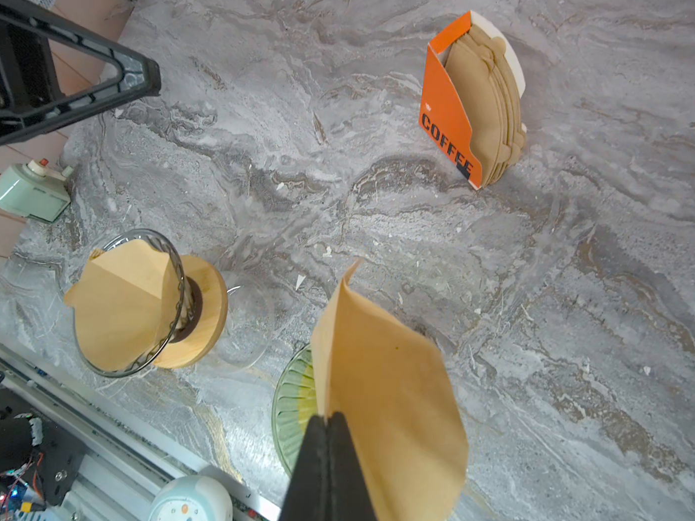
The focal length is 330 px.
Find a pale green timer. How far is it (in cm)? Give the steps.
Pixel: (25, 189)
Endpoints: (24, 216), (37, 160)
Apparent size = sqrt((37 - 24)^2 + (216 - 160)^2) = 57 px
Real size ≈ 9.1 cm
Depth = focal length * real size / apparent size = 330 * 9.1 / 57 = 52.7 cm
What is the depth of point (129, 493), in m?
0.41
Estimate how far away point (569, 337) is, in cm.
32.1
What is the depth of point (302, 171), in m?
0.46
